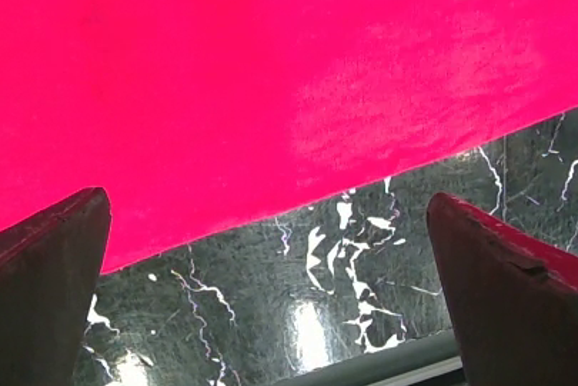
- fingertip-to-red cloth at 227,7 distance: 99 mm.
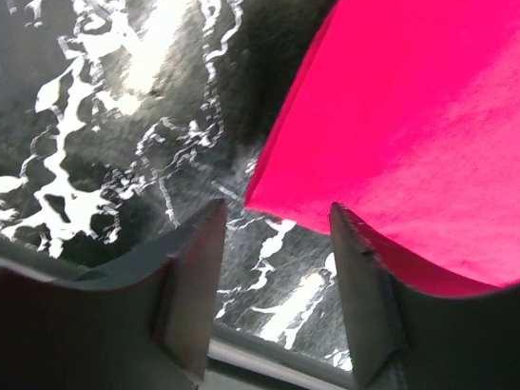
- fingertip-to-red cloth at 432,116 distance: 73 mm.
